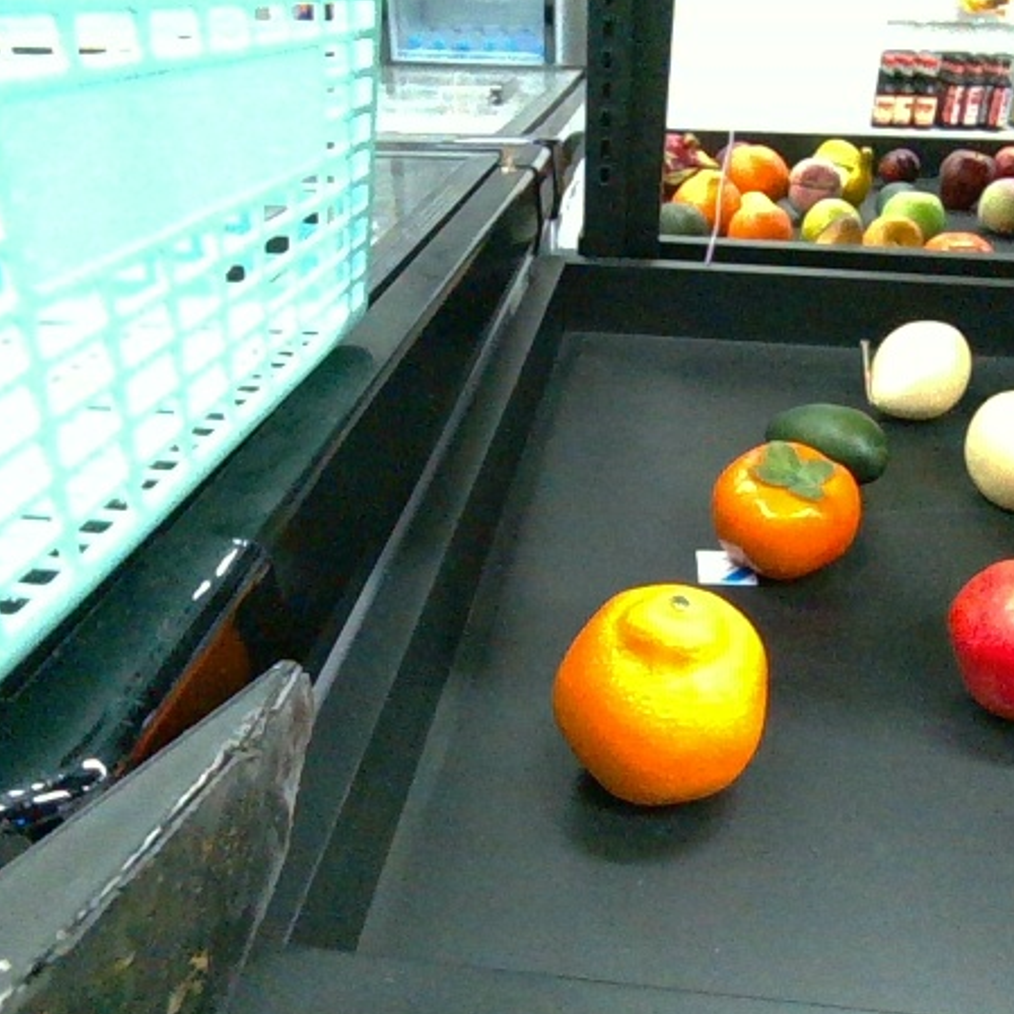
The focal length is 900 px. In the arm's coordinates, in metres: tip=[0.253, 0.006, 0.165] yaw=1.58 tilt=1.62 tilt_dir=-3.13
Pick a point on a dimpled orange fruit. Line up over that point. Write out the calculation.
Dimpled orange fruit: pixel (660, 694)
Where the gripper would land: below the picture
Gap right in the picture ~ 0.028 m
Gap up in the picture ~ 0.225 m
Picture right, in the arm's axes = (cos(yaw), sin(yaw)) = (cos(1.58), sin(1.58)) = (-0.009, 1.000)
Picture up, in the arm's axes = (-sin(yaw), cos(yaw)) = (-1.000, -0.009)
Move = gap right * picture right + gap up * picture up = 0.028 * (-0.009, 1.000) + 0.225 * (-1.000, -0.009) = (-0.225, 0.026) m
Target = tip + move = (0.253, 0.006) + (-0.225, 0.026) = (0.028, 0.032) m
Distance to move = sqrt((-0.225)**2 + 0.026**2) = 0.226 m
Already lined up (within 0.02 m)? 0.226 >= 0.02, so no
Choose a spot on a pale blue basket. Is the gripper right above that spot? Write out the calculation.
Pale blue basket: pixel (93, 299)
Where the gripper would land: below the picture
Gap right in the picture ~ -0.139 m
Gap up in the picture ~ 0.154 m
Picture right, in the arm's axes = (cos(yaw), sin(yaw)) = (cos(1.58), sin(1.58)) = (-0.009, 1.000)
Picture up, in the arm's axes = (-sin(yaw), cos(yaw)) = (-1.000, -0.009)
Move = gap right * picture right + gap up * picture up = -0.139 * (-0.009, 1.000) + 0.154 * (-1.000, -0.009) = (-0.153, -0.140) m
Target = tip + move = (0.253, 0.006) + (-0.153, -0.140) = (0.100, -0.134) m
Distance to move = sqrt((-0.153)**2 + (-0.140)**2) = 0.207 m
Lined up (within 0.02 m)? 0.207 >= 0.02, so no
